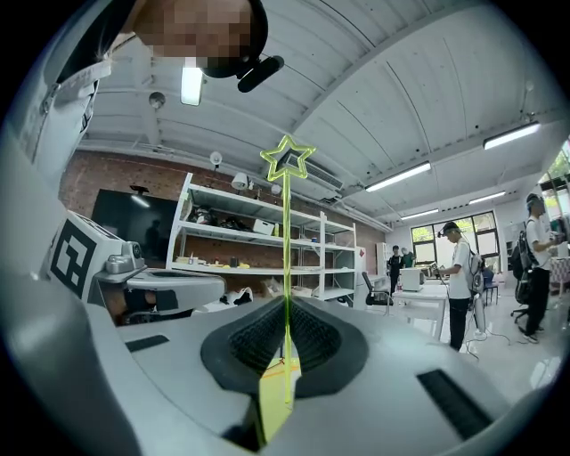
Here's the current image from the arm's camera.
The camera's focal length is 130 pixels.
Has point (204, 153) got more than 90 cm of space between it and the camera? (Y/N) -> Y
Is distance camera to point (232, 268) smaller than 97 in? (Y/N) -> Y
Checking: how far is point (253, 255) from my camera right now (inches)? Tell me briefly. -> The depth of point (253, 255) is 90.7 in.
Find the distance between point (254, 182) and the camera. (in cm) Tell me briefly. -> The distance from the camera to point (254, 182) is 253.2 cm.
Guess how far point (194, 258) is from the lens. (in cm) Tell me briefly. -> The estimated depth of point (194, 258) from the camera is 130.8 cm.
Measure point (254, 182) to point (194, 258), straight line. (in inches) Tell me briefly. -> Point (254, 182) and point (194, 258) sit about 70.7 in from each other.
